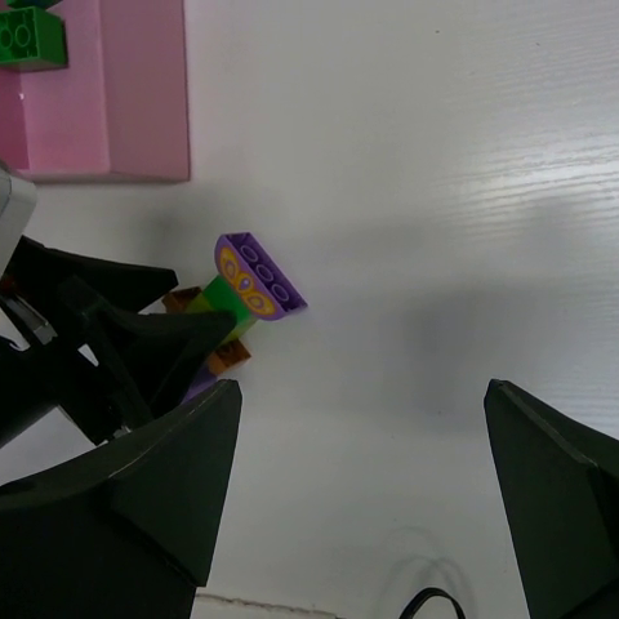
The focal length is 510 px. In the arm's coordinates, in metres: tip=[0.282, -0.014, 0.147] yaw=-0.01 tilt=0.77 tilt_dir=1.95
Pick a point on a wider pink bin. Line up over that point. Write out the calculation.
Wider pink bin: at (85, 129)
Going straight down, the gripper lands at: (459, 311)
Offset right in the image ≈ -0.267 m
Offset up in the image ≈ 0.120 m
Image right, in the arm's axes = (cos(yaw), sin(yaw)) = (cos(-0.01), sin(-0.01)) = (1.000, -0.010)
Image up, in the arm's axes = (-sin(yaw), cos(yaw)) = (0.010, 1.000)
Move = offset right × image right + offset up × image up = -0.267 × (1.000, -0.010) + 0.120 × (0.010, 1.000) = (-0.266, 0.123) m
New position = tip + move = (0.282, -0.014) + (-0.266, 0.123) = (0.016, 0.109) m
Distance to move = √((-0.266)² + 0.123²) = 0.293 m
Lined up already (within 0.02 m)? 0.293 ≥ 0.02, so no
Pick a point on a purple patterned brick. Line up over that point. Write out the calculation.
Purple patterned brick: at (246, 265)
Going straight down, the gripper lands at: (459, 311)
Offset right in the image ≈ -0.123 m
Offset up in the image ≈ 0.027 m
Image right, in the arm's axes = (cos(yaw), sin(yaw)) = (cos(-0.01), sin(-0.01)) = (1.000, -0.010)
Image up, in the arm's axes = (-sin(yaw), cos(yaw)) = (0.010, 1.000)
Move = offset right × image right + offset up × image up = -0.123 × (1.000, -0.010) + 0.027 × (0.010, 1.000) = (-0.123, 0.028) m
New position = tip + move = (0.282, -0.014) + (-0.123, 0.028) = (0.159, 0.014) m
Distance to move = √((-0.123)² + 0.028²) = 0.126 m
Lined up already (within 0.02 m)? 0.126 ≥ 0.02, so no
